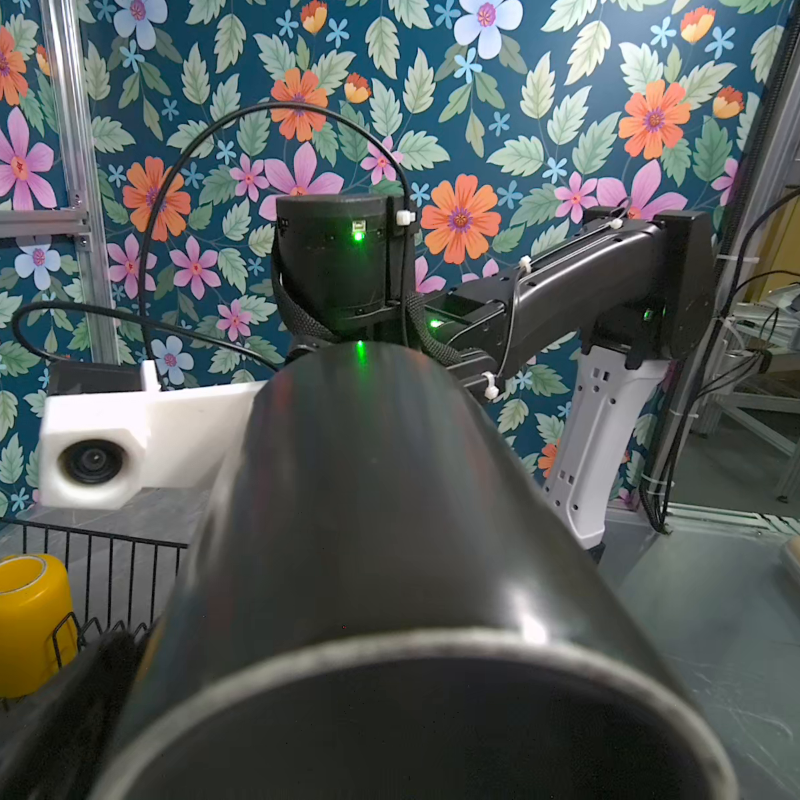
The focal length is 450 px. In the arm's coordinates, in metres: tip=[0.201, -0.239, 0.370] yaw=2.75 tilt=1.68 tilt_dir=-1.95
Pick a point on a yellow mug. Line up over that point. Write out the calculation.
Yellow mug: pixel (20, 624)
Going straight down, the gripper lands: below the picture
Gap right in the picture ≈ -0.285 m
Gap up in the picture ≈ 0.243 m
Picture right, in the arm's axes = (cos(yaw), sin(yaw)) = (cos(2.75), sin(2.75)) = (-0.924, 0.382)
Picture up, in the arm's axes = (-sin(yaw), cos(yaw)) = (-0.382, -0.924)
Move = gap right × picture right + gap up × picture up = -0.285 × (-0.924, 0.382) + 0.243 × (-0.382, -0.924) = (0.171, -0.333) m
Goal = tip + move = (0.201, -0.239) + (0.171, -0.333) = (0.372, -0.572) m
Length of the move = √(0.171² + (-0.333)²) = 0.374 m
Lined up before the move (within 0.02 m)? 0.374 ≥ 0.02, so no
